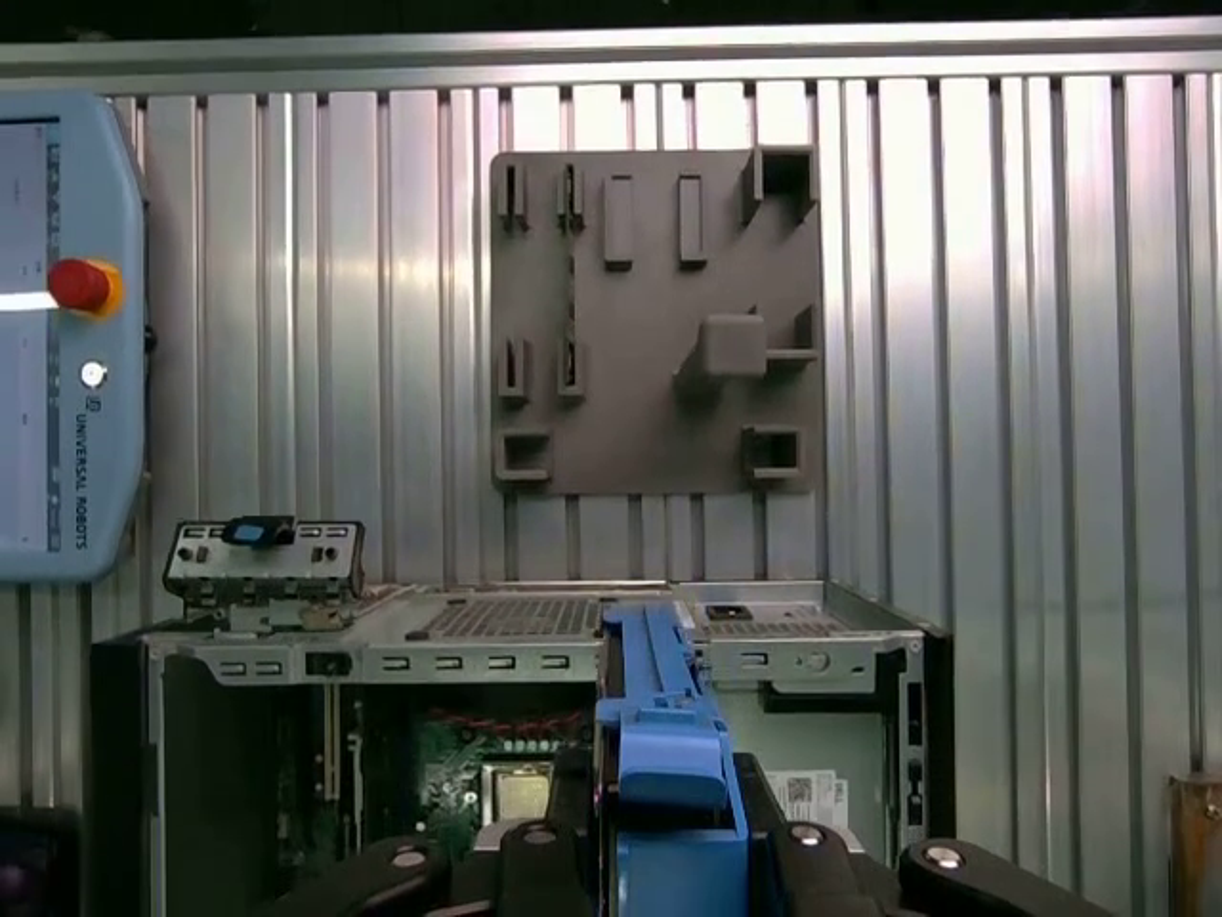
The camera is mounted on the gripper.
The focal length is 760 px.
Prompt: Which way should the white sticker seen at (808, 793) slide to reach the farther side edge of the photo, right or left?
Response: Left

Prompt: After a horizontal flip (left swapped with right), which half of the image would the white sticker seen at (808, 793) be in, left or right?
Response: Left

